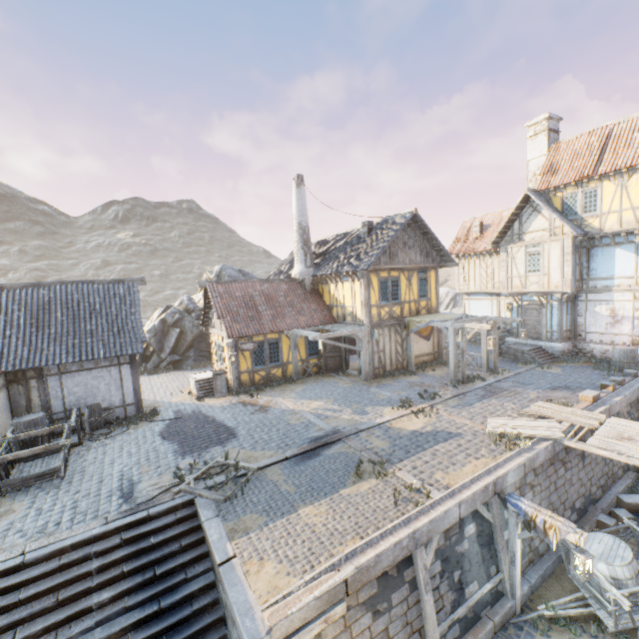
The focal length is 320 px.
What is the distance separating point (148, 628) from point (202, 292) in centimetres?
2171

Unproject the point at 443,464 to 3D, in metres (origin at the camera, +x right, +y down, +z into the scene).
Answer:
(3.47, 4.05, 8.91)

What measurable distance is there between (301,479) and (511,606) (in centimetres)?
596

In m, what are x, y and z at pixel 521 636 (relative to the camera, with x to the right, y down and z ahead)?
(4.74, 7.43, 7.49)

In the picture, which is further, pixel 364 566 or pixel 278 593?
pixel 364 566

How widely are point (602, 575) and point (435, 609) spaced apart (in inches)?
159

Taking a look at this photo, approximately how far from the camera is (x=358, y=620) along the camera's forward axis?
19.6 ft

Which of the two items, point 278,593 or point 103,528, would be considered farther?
point 103,528

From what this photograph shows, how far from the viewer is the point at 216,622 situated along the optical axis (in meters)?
6.58

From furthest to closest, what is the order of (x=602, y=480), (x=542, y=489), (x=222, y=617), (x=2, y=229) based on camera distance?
1. (x=2, y=229)
2. (x=602, y=480)
3. (x=542, y=489)
4. (x=222, y=617)

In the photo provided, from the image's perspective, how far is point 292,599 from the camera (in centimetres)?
533

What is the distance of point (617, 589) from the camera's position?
23.7ft

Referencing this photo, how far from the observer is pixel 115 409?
13.5m

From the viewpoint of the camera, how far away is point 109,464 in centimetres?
1010

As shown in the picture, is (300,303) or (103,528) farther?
(300,303)

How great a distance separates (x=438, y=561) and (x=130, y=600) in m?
6.54

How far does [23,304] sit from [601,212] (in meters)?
27.1

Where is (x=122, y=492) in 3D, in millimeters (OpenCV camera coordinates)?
(-5304, 4659, 8594)

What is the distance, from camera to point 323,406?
13.8 metres

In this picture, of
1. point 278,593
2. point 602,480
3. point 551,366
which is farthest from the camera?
point 551,366

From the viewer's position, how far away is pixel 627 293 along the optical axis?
16562 mm

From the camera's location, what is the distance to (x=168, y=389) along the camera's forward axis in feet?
58.5

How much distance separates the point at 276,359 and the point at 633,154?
67.3 feet
